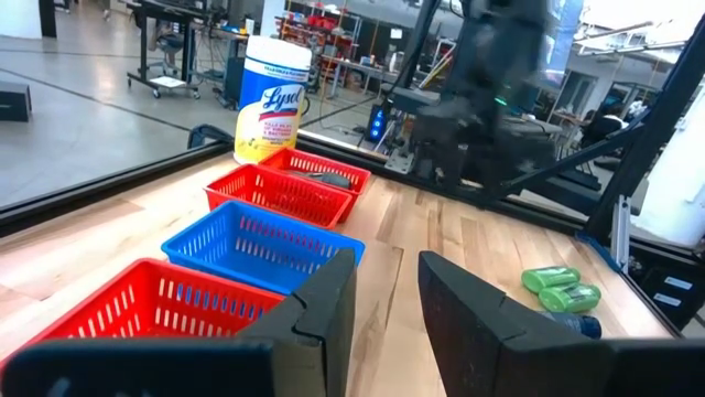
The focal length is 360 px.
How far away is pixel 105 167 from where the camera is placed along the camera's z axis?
2.134 meters

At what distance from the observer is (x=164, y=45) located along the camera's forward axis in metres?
3.731

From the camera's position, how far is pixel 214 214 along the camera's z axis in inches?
13.65

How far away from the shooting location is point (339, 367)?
2.95 inches

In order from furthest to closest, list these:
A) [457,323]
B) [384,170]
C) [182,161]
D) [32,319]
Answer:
[384,170]
[182,161]
[32,319]
[457,323]

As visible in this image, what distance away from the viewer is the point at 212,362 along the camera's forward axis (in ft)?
0.116

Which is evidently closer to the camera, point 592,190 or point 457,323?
point 457,323

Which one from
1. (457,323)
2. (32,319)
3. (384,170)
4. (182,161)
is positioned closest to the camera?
(457,323)

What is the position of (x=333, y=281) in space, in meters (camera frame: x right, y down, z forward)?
(-0.005, 0.018, 0.081)

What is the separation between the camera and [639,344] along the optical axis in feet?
0.116

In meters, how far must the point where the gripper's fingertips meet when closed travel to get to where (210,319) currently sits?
0.215

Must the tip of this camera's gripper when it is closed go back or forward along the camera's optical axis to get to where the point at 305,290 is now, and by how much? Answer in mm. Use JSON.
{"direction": "back", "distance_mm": 33}

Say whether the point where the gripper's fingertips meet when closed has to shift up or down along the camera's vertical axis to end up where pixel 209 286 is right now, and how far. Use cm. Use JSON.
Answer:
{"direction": "down", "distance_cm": 4.4}

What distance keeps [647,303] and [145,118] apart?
333.6 centimetres

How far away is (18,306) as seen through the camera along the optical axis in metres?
0.271

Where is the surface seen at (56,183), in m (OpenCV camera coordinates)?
(-1.574, -0.097, 1.857)

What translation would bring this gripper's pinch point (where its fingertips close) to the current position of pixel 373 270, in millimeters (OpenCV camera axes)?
(12, 62, 310)

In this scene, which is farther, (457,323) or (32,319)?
(32,319)

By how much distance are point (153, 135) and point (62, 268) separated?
2.757 meters

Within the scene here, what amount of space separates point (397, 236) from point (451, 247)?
0.086m

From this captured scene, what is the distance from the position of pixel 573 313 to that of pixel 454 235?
0.197 metres

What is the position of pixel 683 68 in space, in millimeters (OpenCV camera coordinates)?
(592, -240, 637)

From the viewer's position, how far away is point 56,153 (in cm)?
210.9

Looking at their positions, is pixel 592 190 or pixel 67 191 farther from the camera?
pixel 592 190

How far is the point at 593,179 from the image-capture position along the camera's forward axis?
3.107 ft

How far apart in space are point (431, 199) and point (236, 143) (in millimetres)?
380

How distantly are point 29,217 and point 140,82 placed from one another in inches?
154.24
